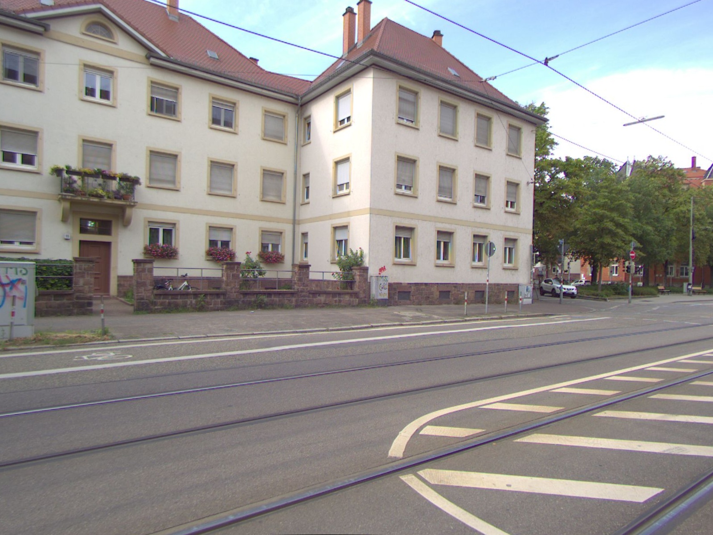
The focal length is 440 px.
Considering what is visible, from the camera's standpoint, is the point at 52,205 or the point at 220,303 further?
the point at 52,205

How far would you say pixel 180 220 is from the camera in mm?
19696

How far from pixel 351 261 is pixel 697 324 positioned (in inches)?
490

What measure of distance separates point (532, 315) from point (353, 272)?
7468 millimetres

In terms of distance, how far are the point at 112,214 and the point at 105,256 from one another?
1.75 meters

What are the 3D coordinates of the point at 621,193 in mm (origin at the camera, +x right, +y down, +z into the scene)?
(23949, -6395, 41231)

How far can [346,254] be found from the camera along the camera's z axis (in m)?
19.0

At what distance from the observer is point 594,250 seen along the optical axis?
136ft

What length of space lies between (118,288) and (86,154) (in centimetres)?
545

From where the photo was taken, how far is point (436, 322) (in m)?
14.5

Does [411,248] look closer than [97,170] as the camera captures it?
No

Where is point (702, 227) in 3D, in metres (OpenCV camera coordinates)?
(39.47, -4.40, 52.60)

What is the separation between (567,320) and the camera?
630 inches

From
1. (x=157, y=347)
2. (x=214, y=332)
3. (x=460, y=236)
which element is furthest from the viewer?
(x=460, y=236)

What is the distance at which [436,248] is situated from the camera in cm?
2184

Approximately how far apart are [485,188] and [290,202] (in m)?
10.4

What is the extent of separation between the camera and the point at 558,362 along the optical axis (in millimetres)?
8054

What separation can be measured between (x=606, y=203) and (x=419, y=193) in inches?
1127

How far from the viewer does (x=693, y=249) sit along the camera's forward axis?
172ft

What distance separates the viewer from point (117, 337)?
8965mm

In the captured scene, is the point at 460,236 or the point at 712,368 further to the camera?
the point at 460,236

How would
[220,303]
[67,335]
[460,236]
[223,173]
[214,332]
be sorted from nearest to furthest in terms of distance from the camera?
[67,335] → [214,332] → [220,303] → [223,173] → [460,236]

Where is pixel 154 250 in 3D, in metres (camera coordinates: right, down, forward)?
(-8.83, -0.70, 18.72)
